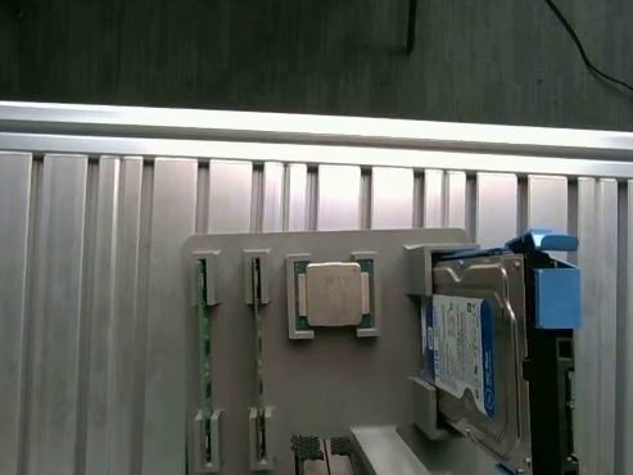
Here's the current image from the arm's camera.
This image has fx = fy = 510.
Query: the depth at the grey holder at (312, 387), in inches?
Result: The grey holder at (312, 387) sits about 14 inches away.
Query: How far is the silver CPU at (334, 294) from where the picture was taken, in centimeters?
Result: Roughly 35 centimeters.
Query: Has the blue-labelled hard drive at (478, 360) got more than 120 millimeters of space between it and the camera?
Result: yep
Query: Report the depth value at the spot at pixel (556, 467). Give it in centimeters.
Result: I'd say 22 centimeters.
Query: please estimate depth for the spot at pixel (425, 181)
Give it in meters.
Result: Estimated at 0.38 meters.
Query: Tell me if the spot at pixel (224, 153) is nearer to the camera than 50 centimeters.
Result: yep
